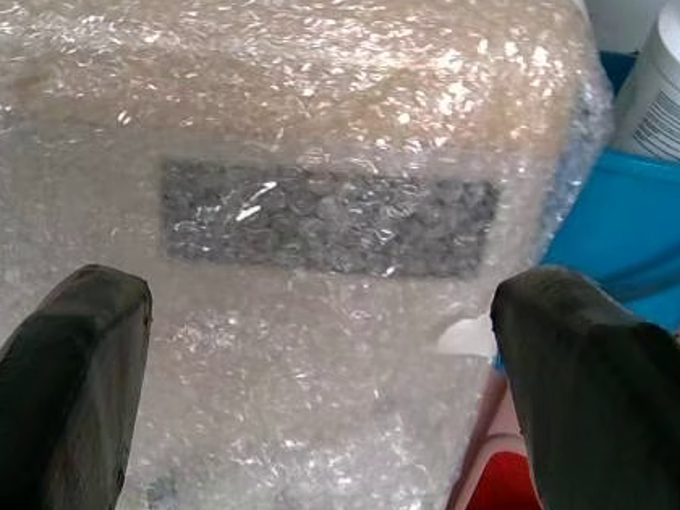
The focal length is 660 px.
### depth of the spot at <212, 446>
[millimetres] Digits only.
348

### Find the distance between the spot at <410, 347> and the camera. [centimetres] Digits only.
32.4

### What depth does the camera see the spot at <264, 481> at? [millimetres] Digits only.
360

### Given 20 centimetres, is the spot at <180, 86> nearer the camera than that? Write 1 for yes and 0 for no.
0

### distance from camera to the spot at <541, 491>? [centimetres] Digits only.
9.4

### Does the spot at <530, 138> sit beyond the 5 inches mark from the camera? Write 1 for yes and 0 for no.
1

